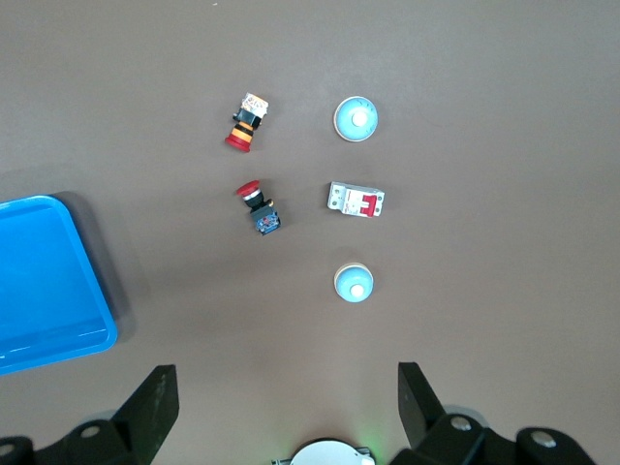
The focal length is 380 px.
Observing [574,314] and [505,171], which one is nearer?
[505,171]

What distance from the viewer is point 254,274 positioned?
0.62 metres

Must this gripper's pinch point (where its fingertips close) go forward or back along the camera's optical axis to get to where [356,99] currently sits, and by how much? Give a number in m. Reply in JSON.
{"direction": "forward", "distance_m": 0.363}

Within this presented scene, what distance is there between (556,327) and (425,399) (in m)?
0.70

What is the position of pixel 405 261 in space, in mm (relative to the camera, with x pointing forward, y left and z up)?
(624, -155, -45)

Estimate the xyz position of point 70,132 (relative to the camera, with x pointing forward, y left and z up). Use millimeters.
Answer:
(541, 353, 148)

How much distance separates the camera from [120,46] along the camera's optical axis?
51.5 centimetres

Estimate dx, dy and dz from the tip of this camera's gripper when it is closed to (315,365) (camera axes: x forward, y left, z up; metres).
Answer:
(0.504, -0.016, -0.175)

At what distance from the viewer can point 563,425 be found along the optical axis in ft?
2.41

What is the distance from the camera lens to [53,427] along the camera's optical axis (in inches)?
26.56

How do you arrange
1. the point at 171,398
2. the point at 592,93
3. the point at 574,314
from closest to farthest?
the point at 171,398 → the point at 592,93 → the point at 574,314

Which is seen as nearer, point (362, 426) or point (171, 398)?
point (171, 398)

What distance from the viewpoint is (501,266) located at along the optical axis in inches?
24.99

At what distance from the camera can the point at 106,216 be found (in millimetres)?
576

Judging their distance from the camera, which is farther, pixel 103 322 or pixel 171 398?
pixel 103 322

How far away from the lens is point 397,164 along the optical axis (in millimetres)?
580

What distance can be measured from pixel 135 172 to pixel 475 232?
1.788 feet

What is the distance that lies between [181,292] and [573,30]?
0.72 metres

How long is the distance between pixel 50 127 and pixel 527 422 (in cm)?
97.7

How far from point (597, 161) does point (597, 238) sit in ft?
0.43

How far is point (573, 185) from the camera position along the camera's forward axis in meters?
0.60

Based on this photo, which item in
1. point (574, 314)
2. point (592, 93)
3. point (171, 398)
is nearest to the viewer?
point (171, 398)

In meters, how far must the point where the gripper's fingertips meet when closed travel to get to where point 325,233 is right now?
0.45

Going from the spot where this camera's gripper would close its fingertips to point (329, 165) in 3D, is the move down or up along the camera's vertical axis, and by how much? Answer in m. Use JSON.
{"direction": "up", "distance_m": 0.165}

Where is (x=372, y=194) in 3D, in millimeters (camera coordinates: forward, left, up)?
(525, -84, 56)

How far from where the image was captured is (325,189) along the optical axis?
585mm

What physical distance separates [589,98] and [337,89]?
38.6cm
